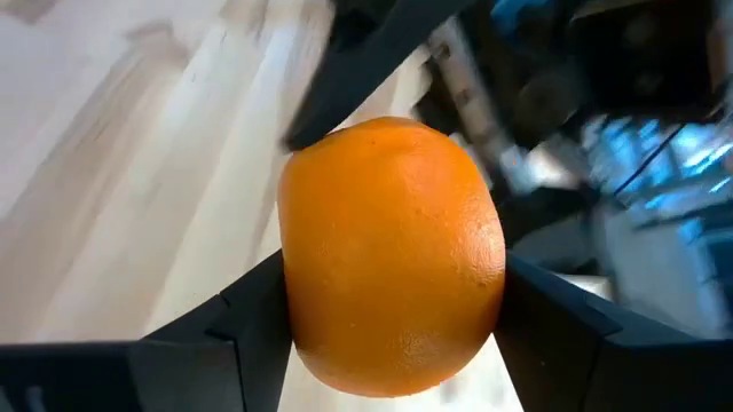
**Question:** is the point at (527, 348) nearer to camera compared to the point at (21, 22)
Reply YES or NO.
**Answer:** YES.

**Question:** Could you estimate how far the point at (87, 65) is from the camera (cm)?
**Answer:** 21.6 cm.

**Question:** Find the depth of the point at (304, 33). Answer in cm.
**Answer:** 33.0 cm.

